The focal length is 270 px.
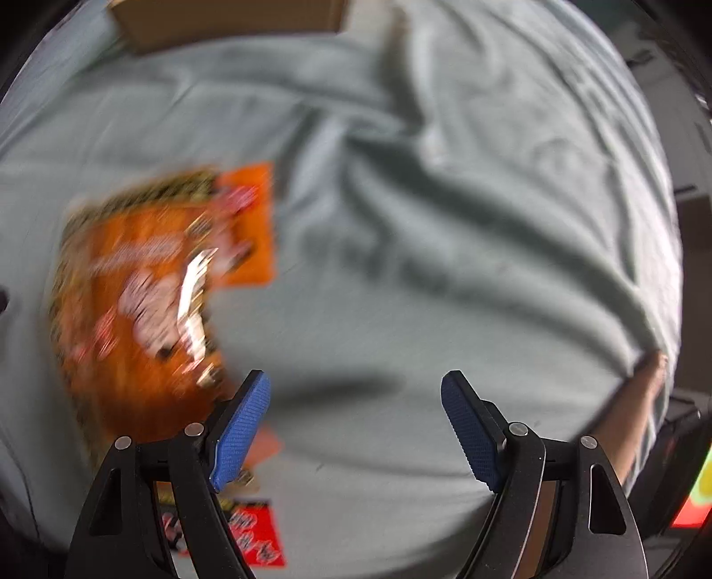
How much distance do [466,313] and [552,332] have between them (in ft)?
0.231

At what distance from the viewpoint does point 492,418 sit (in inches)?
3.11

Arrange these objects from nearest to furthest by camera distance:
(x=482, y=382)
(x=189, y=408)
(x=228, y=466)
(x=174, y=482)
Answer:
(x=174, y=482) → (x=228, y=466) → (x=189, y=408) → (x=482, y=382)

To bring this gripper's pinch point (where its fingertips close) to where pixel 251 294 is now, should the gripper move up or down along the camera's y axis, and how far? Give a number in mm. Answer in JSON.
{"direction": "up", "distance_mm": 41}

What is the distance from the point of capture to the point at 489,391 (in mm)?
147

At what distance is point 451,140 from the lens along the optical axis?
6.79 inches

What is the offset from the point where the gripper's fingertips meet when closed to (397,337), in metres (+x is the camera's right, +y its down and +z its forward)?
(0.020, -0.017, 0.020)

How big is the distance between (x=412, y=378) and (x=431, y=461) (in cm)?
5.4

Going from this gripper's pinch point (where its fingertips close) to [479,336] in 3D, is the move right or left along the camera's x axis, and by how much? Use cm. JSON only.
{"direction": "right", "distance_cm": 7.1}

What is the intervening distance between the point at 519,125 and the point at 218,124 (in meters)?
0.258

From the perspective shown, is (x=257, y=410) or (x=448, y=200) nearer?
(x=257, y=410)

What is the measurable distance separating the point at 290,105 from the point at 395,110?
0.077 m

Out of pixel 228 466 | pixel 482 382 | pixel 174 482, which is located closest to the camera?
pixel 174 482

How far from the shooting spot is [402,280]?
0.509 feet

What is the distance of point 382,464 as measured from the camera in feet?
0.447

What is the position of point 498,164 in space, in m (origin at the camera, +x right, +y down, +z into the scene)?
(0.110, -0.107, 0.176)

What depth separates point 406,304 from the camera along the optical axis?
15.3cm

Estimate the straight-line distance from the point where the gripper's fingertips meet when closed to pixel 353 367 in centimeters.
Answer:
1.6

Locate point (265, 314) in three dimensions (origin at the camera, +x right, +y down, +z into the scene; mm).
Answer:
(-50, 6, 144)

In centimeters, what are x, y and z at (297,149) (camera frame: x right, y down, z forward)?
(-3.9, -9.8, 15.6)

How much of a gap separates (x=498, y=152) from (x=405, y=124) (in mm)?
81

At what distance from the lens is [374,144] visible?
0.162m

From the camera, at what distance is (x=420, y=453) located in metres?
0.138

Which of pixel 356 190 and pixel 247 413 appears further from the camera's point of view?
pixel 356 190

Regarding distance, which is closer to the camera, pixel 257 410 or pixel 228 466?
pixel 228 466

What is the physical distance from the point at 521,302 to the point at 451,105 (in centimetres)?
16.7

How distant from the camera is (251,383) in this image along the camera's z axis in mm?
105
